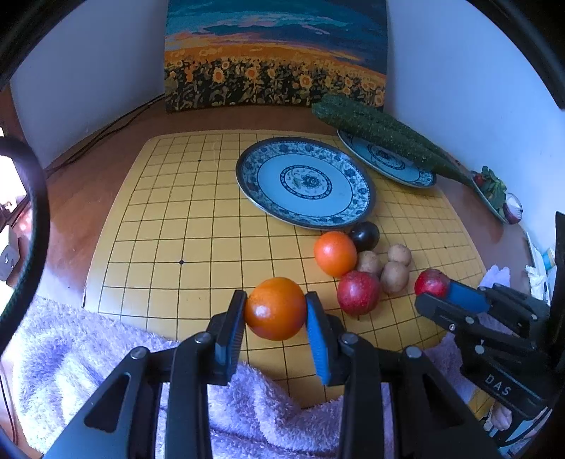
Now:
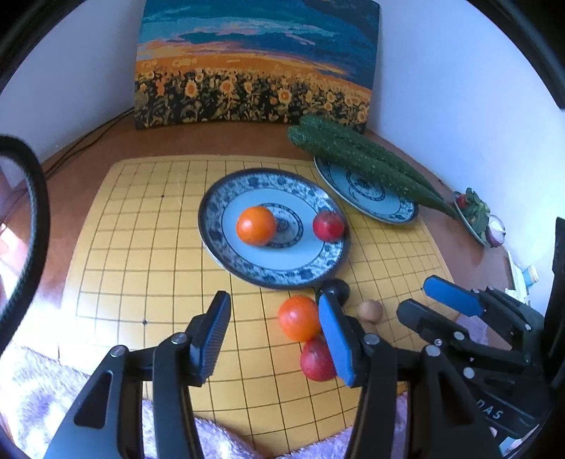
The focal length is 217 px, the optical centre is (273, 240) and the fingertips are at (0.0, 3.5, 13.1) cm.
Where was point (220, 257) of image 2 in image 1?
[258, 202]
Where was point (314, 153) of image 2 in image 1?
[337, 126]
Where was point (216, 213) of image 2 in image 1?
[251, 171]
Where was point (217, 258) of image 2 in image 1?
[256, 202]
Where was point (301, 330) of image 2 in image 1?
[336, 260]
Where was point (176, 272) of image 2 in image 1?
[214, 218]
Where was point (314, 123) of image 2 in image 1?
[335, 102]
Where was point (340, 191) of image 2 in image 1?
[363, 157]
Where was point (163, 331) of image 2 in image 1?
[200, 269]
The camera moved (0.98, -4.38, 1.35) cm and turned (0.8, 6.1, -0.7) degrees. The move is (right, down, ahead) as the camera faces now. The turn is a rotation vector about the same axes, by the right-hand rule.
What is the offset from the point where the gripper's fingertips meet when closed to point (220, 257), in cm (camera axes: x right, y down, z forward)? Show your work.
Match in image 1: (258, 202)
Lens distortion: small
Without the rotation = (258, 202) rotated by (-0.8, -6.1, 0.7) degrees = (235, 204)
Parallax in y = 204 − 257 = -53 px
Pixels from centre = 204 − 240 = -36 px
Depth = (focal length × move down − pixels from centre × move ahead) ÷ parallax = (217 × (-4.38) − (-36) × 1.35) ÷ (-53) = (-950.46 − (-48.6)) ÷ (-53) = -901.86 ÷ (-53) = 17.0 cm
Right of the camera = (x − centre x) × depth ÷ focal length = (220 − 273) × 17.0 ÷ 217 = -4.2 cm
Down from the camera = (y − centre y) × depth ÷ focal length = (257 − 240) × 17.0 ÷ 217 = 1.3 cm
From the fingertips = (right, down, depth) − fingertips = (-4.2, 1.3, 17.0) − (0.0, 3.5, 13.1) = (-4.2, -2.2, 3.9) cm
Between the fingers? no
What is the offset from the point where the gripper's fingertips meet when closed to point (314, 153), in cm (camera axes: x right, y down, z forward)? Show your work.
Match in image 1: (337, 126)
Lens distortion: too large to triangulate
Estimated depth ≈ 26.2 cm
Right of the camera ≈ 5.3 cm
Down from the camera ≈ -11.3 cm
From the fingertips = (right, down, depth) − fingertips = (5.3, -11.3, 26.2) − (0.0, 3.5, 13.1) = (5.3, -14.8, 13.1) cm
Between the fingers? no
